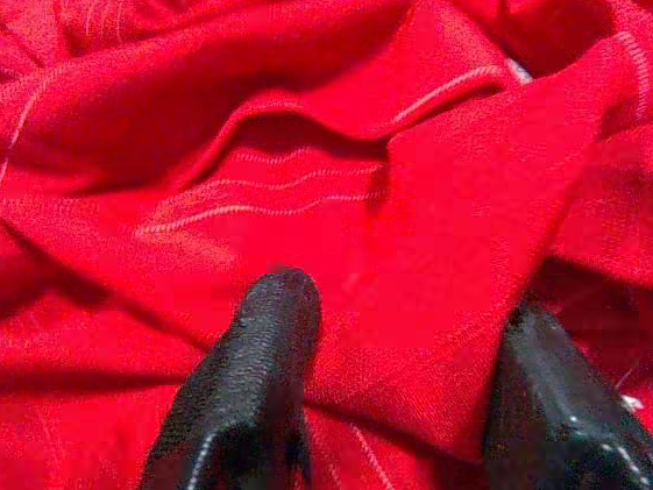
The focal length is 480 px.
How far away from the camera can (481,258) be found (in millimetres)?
77

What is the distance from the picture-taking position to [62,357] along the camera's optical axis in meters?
0.10

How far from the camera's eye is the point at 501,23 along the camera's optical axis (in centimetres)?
11.3

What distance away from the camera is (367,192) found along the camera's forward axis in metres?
0.12

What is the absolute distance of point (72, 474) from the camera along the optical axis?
0.316 ft

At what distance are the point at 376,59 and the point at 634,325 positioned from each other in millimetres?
79

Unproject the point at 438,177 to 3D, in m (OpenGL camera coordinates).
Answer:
(0.021, 0.013, -0.090)

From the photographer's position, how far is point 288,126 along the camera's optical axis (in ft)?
0.40

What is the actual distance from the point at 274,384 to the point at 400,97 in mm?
72

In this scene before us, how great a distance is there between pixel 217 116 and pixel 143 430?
0.08 m

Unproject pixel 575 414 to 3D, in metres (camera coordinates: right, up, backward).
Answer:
(0.032, -0.022, -0.059)

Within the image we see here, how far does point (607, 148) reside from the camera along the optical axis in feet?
0.26

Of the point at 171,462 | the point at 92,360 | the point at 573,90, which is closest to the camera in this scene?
the point at 171,462

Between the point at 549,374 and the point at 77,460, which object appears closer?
the point at 549,374

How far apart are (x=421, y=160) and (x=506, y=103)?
0.02m

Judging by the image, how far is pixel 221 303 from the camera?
0.346 feet

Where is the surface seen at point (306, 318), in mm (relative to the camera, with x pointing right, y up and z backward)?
(-4, -14, -88)

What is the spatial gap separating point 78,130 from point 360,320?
3.17 inches

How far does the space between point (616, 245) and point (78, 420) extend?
0.11 metres

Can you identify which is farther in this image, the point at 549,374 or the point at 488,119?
the point at 488,119

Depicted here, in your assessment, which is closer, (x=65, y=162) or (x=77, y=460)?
(x=77, y=460)

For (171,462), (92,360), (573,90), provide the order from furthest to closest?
(92,360) → (573,90) → (171,462)

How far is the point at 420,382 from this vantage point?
7.7 cm
